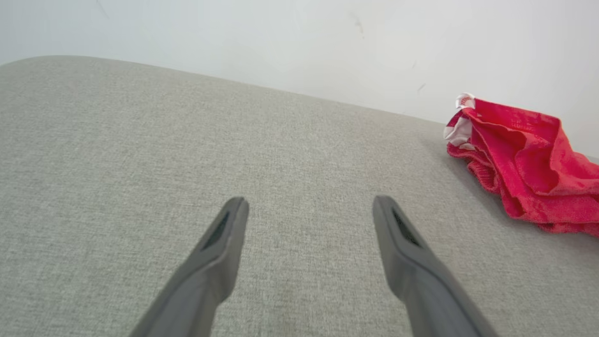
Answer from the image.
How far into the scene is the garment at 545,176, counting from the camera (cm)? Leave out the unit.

24.2

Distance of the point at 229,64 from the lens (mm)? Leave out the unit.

564

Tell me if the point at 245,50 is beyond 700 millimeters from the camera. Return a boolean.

False

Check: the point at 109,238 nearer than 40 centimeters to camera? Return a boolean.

True

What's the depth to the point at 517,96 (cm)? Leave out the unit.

62.5

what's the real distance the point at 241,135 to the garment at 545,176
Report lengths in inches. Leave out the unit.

10.0

